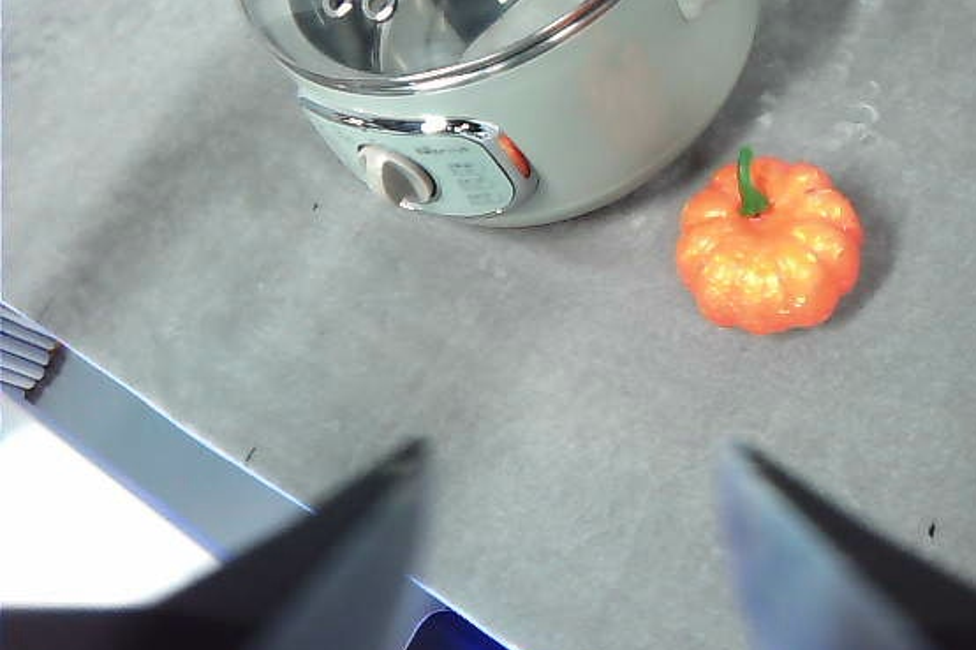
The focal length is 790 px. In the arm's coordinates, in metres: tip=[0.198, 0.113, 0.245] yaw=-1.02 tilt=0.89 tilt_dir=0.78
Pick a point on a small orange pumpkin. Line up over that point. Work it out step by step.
Small orange pumpkin: at (768, 245)
Going straight down, the gripper lands at: (723, 619)
Gap right in the image ≈ 0.036 m
Gap up in the image ≈ 0.143 m
Image right, in the arm's axes = (cos(yaw), sin(yaw)) = (cos(-1.02), sin(-1.02)) = (0.523, -0.852)
Image up, in the arm's axes = (-sin(yaw), cos(yaw)) = (0.852, 0.523)
Move = gap right * image right + gap up * image up = 0.036 * (0.523, -0.852) + 0.143 * (0.852, 0.523) = (0.141, 0.044) m
Target = tip + move = (0.198, 0.113) + (0.141, 0.044) = (0.339, 0.157) m
Length of the move = sqrt(0.141^2 + 0.044^2) = 0.148 m
Already lined up (within 0.02 m)? 0.148 >= 0.02, so no
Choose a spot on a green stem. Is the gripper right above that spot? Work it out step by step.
Green stem: at (753, 201)
Going straight down, the gripper lands at: (723, 619)
Gap right in the image ≈ 0.032 m
Gap up in the image ≈ 0.162 m
Image right, in the arm's axes = (cos(yaw), sin(yaw)) = (cos(-1.02), sin(-1.02)) = (0.523, -0.852)
Image up, in the arm's axes = (-sin(yaw), cos(yaw)) = (0.852, 0.523)
Move = gap right * image right + gap up * image up = 0.032 * (0.523, -0.852) + 0.162 * (0.852, 0.523) = (0.155, 0.057) m
Target = tip + move = (0.198, 0.113) + (0.155, 0.057) = (0.353, 0.170) m
Length of the move = sqrt(0.155^2 + 0.057^2) = 0.165 m
Lined up (within 0.02 m)? 0.165 >= 0.02, so no
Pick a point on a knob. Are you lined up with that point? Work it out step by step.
Knob: at (393, 175)
Going straight down, the gripper lands at: (723, 619)
Gap right in the image ≈ -0.131 m
Gap up in the image ≈ 0.188 m
Image right, in the arm's axes = (cos(yaw), sin(yaw)) = (cos(-1.02), sin(-1.02)) = (0.523, -0.852)
Image up, in the arm's axes = (-sin(yaw), cos(yaw)) = (0.852, 0.523)
Move = gap right * image right + gap up * image up = -0.131 * (0.523, -0.852) + 0.188 * (0.852, 0.523) = (0.092, 0.210) m
Target = tip + move = (0.198, 0.113) + (0.092, 0.210) = (0.290, 0.323) m
Length of the move = sqrt(0.092^2 + 0.210^2) = 0.229 m
Lined up (within 0.02 m)? 0.229 >= 0.02, so no
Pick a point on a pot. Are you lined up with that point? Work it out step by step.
Pot: at (502, 50)
Going straight down, the gripper lands at: (723, 619)
Gap right in the image ≈ -0.056 m
Gap up in the image ≈ 0.195 m
Image right, in the arm's axes = (cos(yaw), sin(yaw)) = (cos(-1.02), sin(-1.02)) = (0.523, -0.852)
Image up, in the arm's axes = (-sin(yaw), cos(yaw)) = (0.852, 0.523)
Move = gap right * image right + gap up * image up = -0.056 * (0.523, -0.852) + 0.195 * (0.852, 0.523) = (0.137, 0.150) m
Target = tip + move = (0.198, 0.113) + (0.137, 0.150) = (0.335, 0.263) m
Length of the move = sqrt(0.137^2 + 0.150^2) = 0.203 m
Lined up (within 0.02 m)? 0.203 >= 0.02, so no
